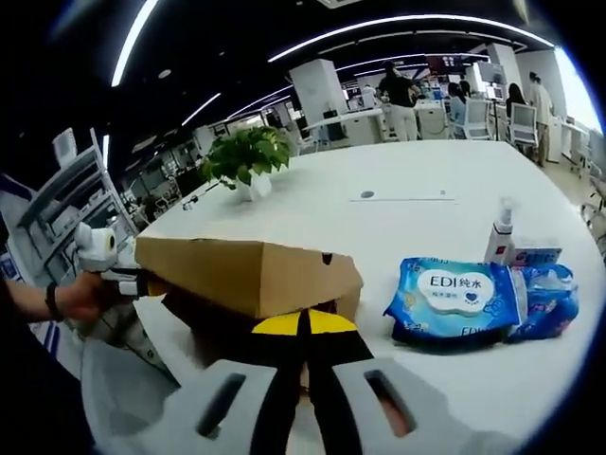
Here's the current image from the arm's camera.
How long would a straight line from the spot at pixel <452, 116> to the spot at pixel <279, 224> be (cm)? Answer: around 257.2 centimetres
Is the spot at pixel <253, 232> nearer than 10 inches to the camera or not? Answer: no
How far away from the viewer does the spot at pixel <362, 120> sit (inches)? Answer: around 105.9 inches
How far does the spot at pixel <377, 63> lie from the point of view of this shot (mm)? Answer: around 4316 millimetres
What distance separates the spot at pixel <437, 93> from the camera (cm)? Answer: around 322.3 centimetres
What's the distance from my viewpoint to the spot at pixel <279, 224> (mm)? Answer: around 547 millimetres
